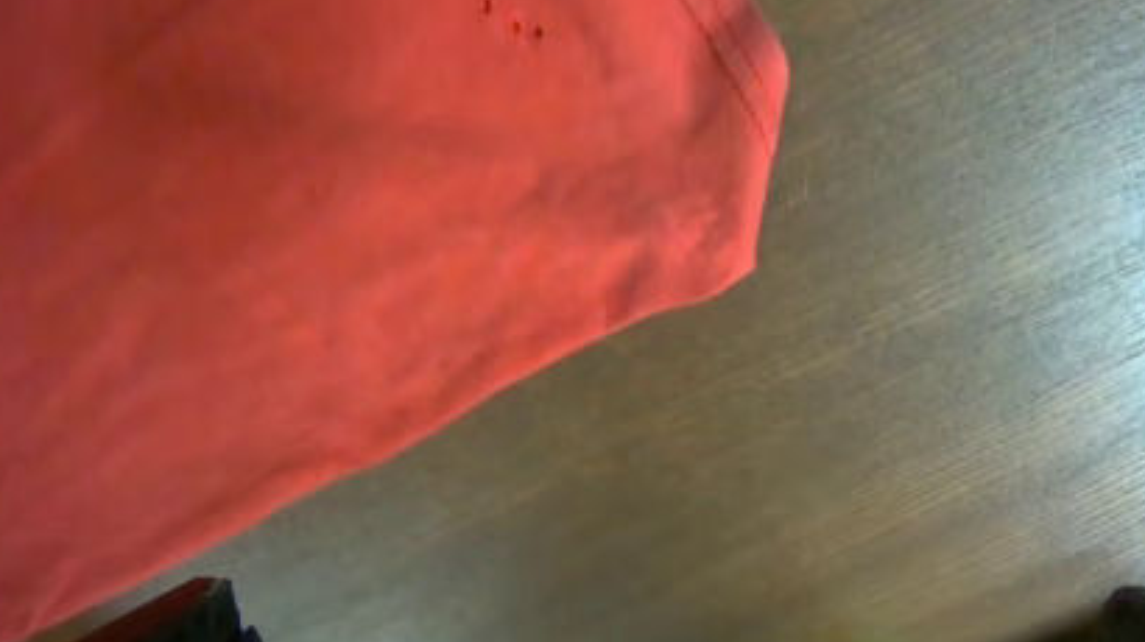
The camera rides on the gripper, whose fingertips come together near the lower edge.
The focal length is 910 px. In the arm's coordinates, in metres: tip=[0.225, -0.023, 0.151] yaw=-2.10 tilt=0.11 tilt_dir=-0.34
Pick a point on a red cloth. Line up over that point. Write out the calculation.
Red cloth: pixel (286, 82)
Where the gripper would land: (680, 242)
Gap right in the image ≈ -0.104 m
Gap up in the image ≈ 0.042 m
Image right, in the arm's axes = (cos(yaw), sin(yaw)) = (cos(-2.10), sin(-2.10)) = (-0.505, -0.863)
Image up, in the arm's axes = (-sin(yaw), cos(yaw)) = (0.863, -0.505)
Move = gap right × image right + gap up × image up = -0.104 × (-0.505, -0.863) + 0.042 × (0.863, -0.505) = (0.089, 0.069) m
New position = tip + move = (0.225, -0.023) + (0.089, 0.069) = (0.314, 0.046) m
Length of the move = √(0.089² + 0.069²) = 0.113 m
Lined up before moving (within 0.02 m)? 0.113 ≥ 0.02, so no
